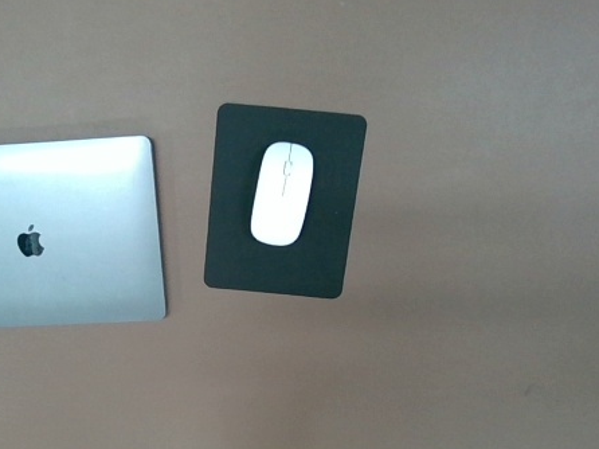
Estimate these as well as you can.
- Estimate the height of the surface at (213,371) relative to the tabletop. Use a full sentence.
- Measured up from the tabletop, the surface at (213,371) is at 0.0 centimetres.
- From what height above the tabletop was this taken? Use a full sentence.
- The camera is 60.4 centimetres above the tabletop.
